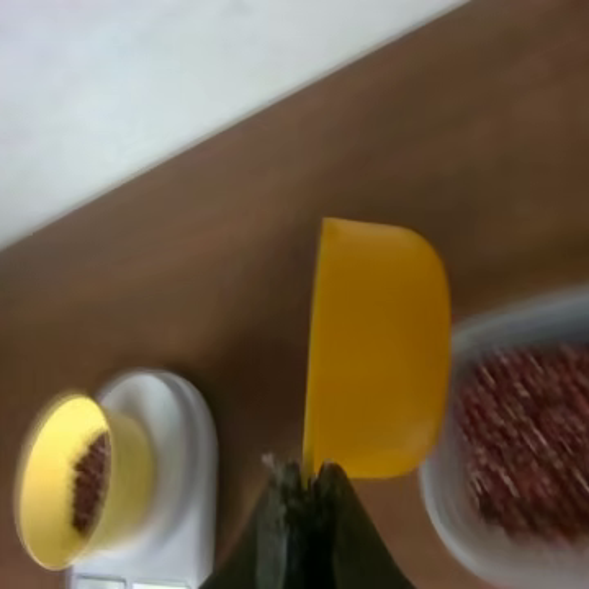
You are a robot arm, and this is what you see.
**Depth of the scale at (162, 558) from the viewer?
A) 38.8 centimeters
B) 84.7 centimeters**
A) 38.8 centimeters

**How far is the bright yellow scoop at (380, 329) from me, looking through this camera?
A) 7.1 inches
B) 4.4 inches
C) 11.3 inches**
B) 4.4 inches

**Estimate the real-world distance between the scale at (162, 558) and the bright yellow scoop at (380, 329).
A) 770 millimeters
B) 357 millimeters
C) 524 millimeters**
B) 357 millimeters

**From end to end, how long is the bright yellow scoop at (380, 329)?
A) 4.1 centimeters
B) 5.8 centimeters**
B) 5.8 centimeters

